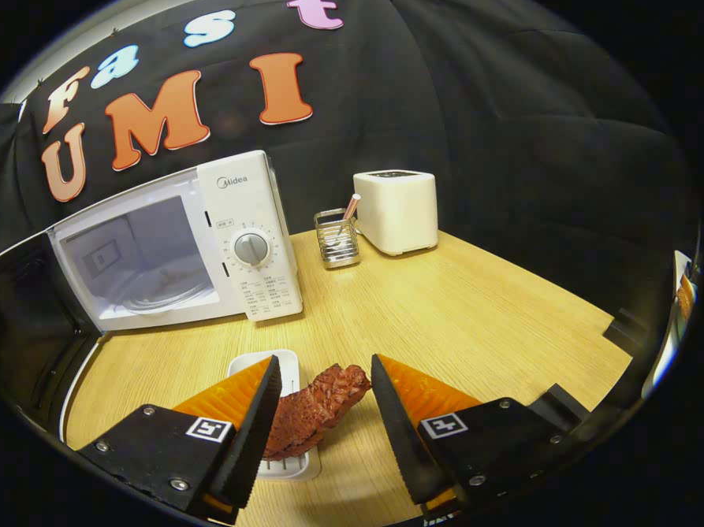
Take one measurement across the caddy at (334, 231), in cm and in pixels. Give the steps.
True span: about 7.9 cm
Edges: (316, 231), (356, 232)
Span in the image = sqrt((356 - 316)^2 + (232 - 231)^2) = 40 px
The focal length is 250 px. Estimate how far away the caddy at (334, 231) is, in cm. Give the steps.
Distance = focal length * true span / span in the image = 250 * 7.9 / 40 = 49.4 cm
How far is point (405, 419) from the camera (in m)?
0.072
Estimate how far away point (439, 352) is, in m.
0.228
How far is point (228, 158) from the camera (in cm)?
24.2
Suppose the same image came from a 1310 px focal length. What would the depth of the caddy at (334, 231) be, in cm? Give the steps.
Distance = focal length * true span / span in the image = 1310 * 7.9 / 40 = 258.7 cm
